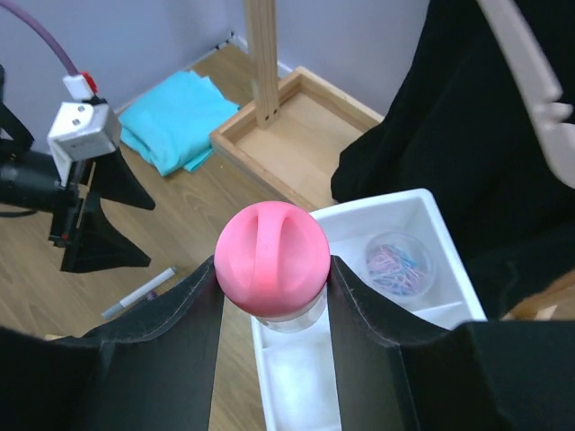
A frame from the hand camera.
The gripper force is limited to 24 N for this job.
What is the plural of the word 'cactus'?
Cacti or cactuses
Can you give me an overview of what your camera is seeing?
A round pink-topped object is between my dark gripper fingers, above a white divided tray on a wood-look surface. Around it are a folded turquoise cloth, a light wooden frame and some black fabric. Another gripper-like device, black and white, reaches in from the left.
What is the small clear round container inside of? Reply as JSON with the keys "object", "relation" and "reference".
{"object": "small clear round container", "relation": "in", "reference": "white divided tray"}
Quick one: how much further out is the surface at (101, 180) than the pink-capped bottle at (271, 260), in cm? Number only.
29.3
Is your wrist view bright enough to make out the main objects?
Yes, the scene is lit well enough to make out the main objects clearly.
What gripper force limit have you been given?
24 N
